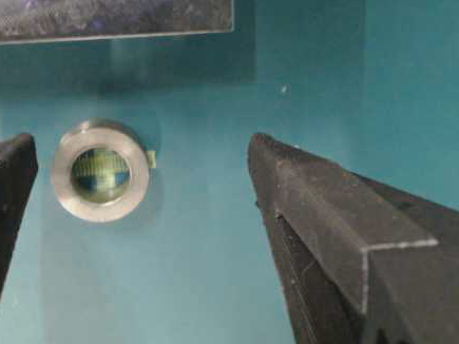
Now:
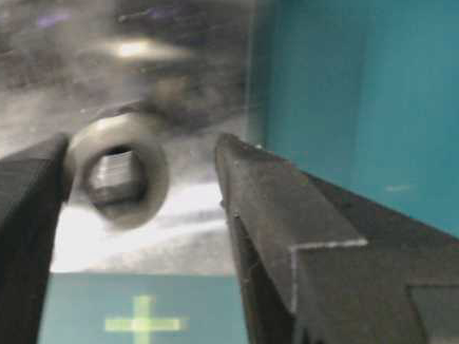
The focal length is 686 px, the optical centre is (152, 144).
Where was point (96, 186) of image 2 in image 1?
moved
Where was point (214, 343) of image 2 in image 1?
[204, 185]
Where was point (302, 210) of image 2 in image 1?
on the gripper
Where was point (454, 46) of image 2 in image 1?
out of view
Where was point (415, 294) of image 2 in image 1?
on the gripper
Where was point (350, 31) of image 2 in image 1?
out of view
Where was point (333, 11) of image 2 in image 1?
out of view
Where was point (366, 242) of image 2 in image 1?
on the gripper
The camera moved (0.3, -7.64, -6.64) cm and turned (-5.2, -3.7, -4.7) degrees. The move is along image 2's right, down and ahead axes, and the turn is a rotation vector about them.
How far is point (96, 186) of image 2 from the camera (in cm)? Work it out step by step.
Match in image 1: it moved, so can't triangulate
Estimated depth ~ 16.8 cm
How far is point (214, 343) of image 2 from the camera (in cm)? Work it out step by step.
Match in image 1: (204, 185)
Lens distortion: small
With the camera's turn undone = (204, 185) rotated by (5.2, 3.7, 4.7) degrees = (248, 129)
Shift in y = 129 - 343 = -214 px
Pixels from centre = 129 - 144 = -15 px
Depth = (focal length * move down - pixels from centre * move ahead) / shift = (686 * (-7.64) - (-15) * (-6.64)) / (-214) = (-5241.04 - 99.6) / (-214) = -5340.64 / (-214) = 25.0 cm
